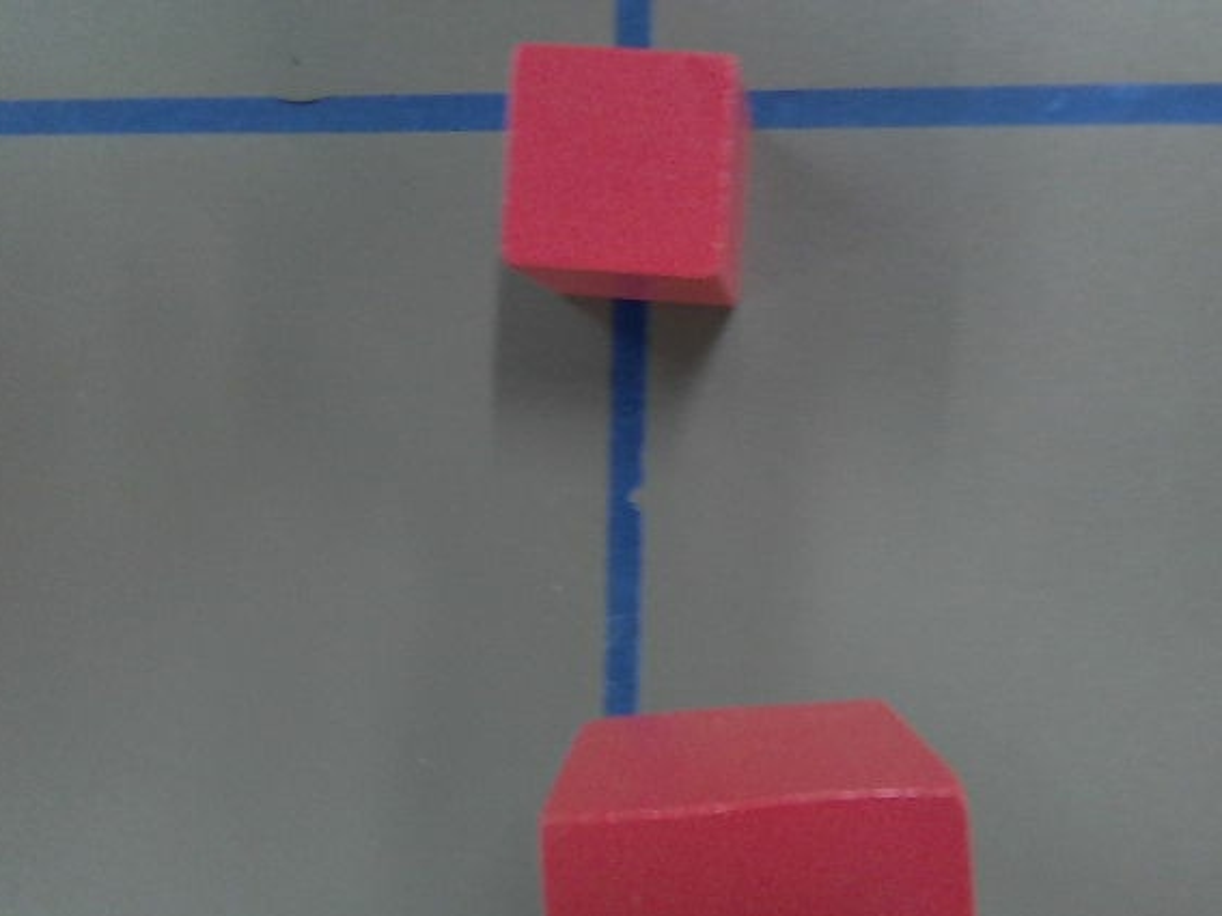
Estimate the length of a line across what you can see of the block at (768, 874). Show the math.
Physical span ~ 5.2 cm
Opposite edges: (546, 885), (968, 865)
Span in pixels = sqrt((968 - 546)**2 + (885 - 865)**2) = 422 px
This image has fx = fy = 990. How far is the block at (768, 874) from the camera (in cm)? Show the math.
Depth = focal length * physical span / span in pixels = 990 * 5.2 / 422 = 12.2 cm
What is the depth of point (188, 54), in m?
0.285
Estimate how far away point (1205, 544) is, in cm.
25.6
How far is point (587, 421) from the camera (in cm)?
27.6
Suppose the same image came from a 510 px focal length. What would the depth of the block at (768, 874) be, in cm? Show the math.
Depth = focal length * physical span / span in pixels = 510 * 5.2 / 422 = 6.3 cm
